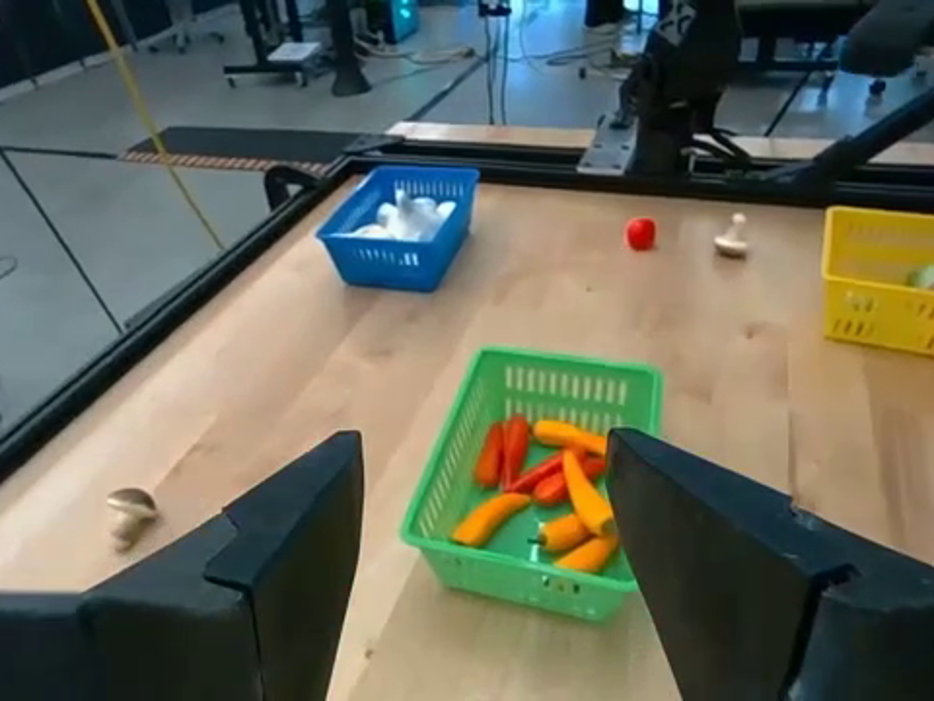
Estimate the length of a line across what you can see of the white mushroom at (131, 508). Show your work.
Actual size ≈ 3.3 cm
Edge pixels: (129, 487), (136, 539)
Apparent size = √((136 - 129)² + (539 - 487)²) = 52 px
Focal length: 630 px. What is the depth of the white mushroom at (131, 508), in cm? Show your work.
Distance = focal length · actual size / apparent size = 630 · 3.3 / 52 = 40.0 cm
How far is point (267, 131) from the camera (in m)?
3.484
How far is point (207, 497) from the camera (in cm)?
40.7
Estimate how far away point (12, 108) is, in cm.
459.4
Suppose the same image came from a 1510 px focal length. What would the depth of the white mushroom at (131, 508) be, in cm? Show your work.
Distance = focal length · actual size / apparent size = 1510 · 3.3 / 52 = 95.8 cm
